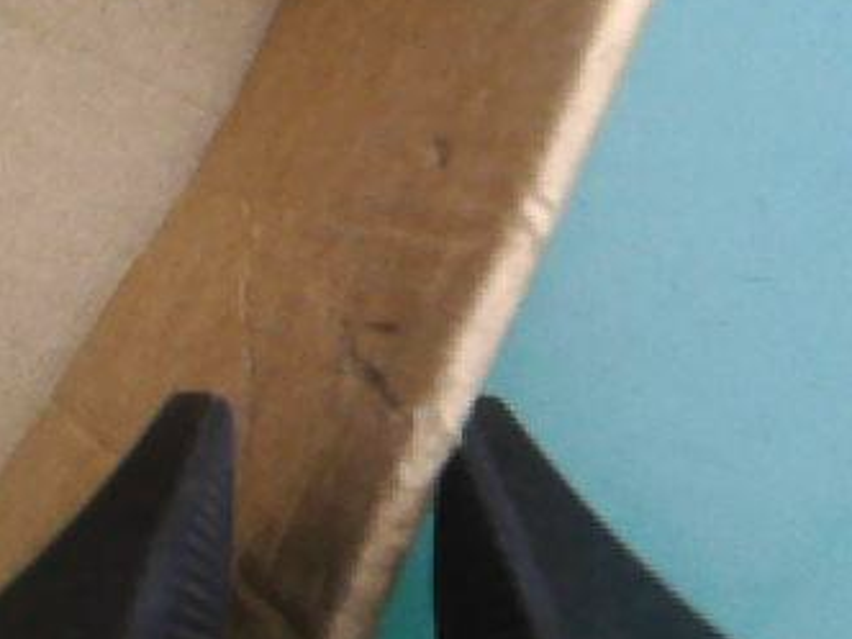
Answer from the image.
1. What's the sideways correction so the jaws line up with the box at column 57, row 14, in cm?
4.7 cm to the left or so.
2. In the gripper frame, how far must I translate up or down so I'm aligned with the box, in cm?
Shift 1.8 cm up to line up.
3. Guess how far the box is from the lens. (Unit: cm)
It's 21.9 cm away.
